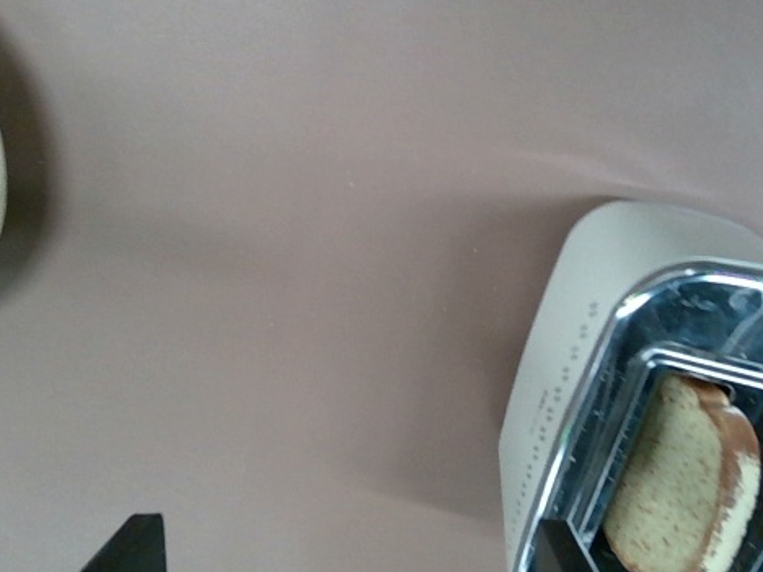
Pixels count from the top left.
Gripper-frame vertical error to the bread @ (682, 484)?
Down by 43mm
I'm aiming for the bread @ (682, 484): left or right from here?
Right
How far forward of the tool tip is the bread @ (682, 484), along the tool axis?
Roughly 132mm
